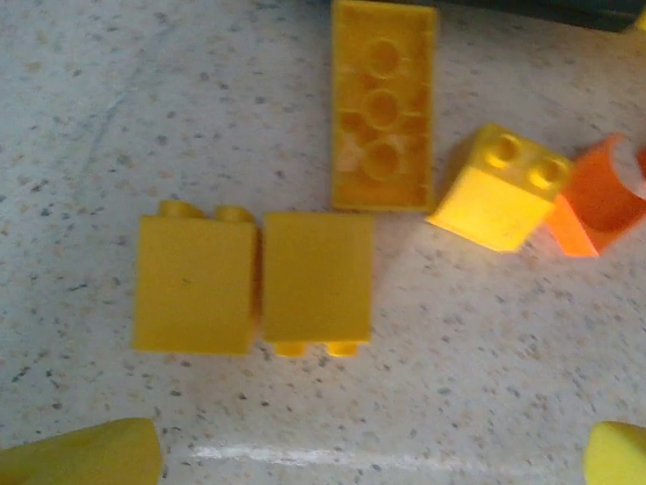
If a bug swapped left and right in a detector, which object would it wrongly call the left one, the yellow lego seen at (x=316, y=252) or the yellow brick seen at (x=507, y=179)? the yellow brick
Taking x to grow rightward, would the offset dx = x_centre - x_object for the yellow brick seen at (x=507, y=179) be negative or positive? negative
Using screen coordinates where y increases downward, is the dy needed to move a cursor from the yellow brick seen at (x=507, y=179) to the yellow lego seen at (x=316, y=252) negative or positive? positive
